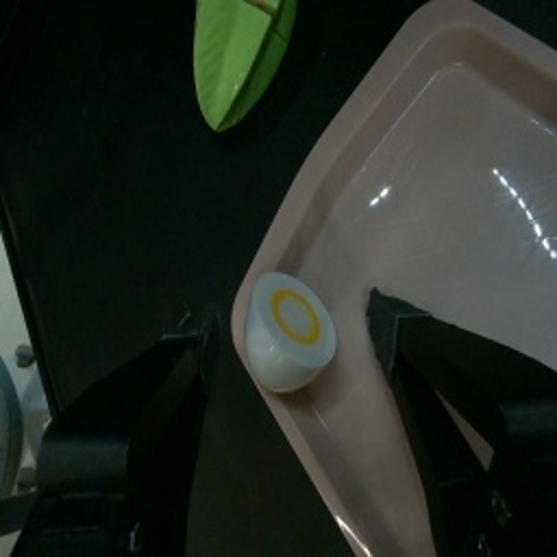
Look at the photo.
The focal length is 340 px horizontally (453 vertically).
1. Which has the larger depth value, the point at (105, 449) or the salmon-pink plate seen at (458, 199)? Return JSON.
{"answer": "salmon-pink plate seen at (458, 199)"}
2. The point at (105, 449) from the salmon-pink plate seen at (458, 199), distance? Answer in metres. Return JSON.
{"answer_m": 0.139}
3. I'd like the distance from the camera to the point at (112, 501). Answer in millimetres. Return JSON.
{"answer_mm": 69}
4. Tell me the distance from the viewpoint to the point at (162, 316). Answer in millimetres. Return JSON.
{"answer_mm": 208}
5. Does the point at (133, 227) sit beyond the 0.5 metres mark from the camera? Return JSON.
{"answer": false}
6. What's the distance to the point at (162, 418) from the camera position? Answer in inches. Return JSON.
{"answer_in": 3.4}
